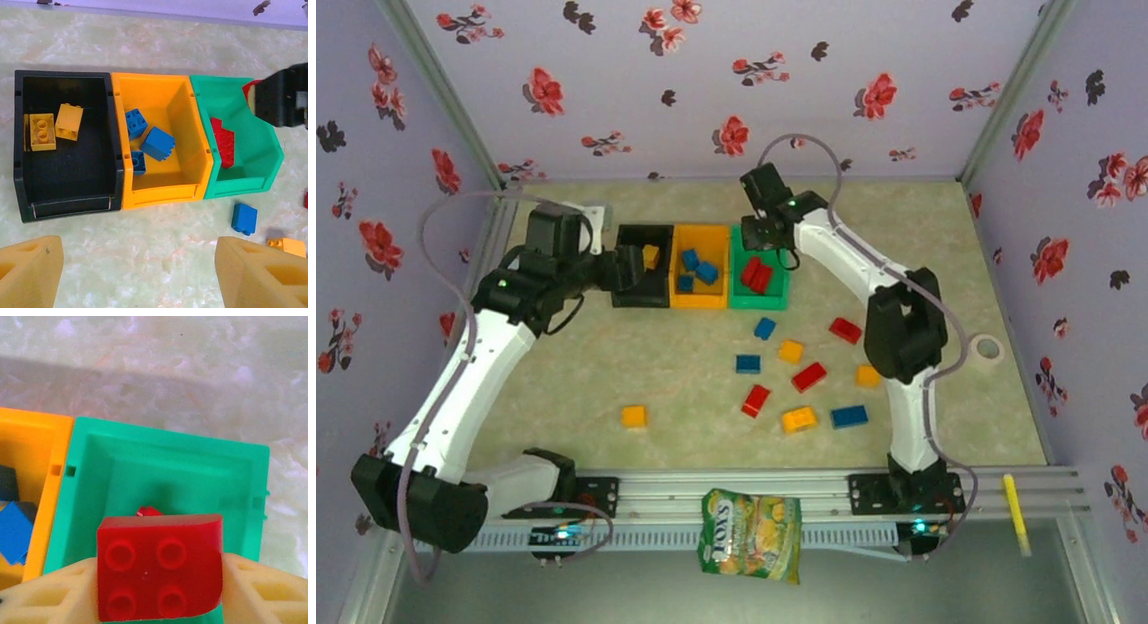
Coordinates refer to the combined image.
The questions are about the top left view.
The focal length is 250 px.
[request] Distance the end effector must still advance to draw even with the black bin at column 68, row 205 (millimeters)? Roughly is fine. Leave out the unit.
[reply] 164
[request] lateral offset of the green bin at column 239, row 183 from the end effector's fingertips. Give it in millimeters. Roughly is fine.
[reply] right 148
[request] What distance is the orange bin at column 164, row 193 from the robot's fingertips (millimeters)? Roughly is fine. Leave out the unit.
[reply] 248
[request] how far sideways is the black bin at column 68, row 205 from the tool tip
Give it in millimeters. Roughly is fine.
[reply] left 85
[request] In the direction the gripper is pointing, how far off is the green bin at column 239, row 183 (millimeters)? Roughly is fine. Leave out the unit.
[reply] 240
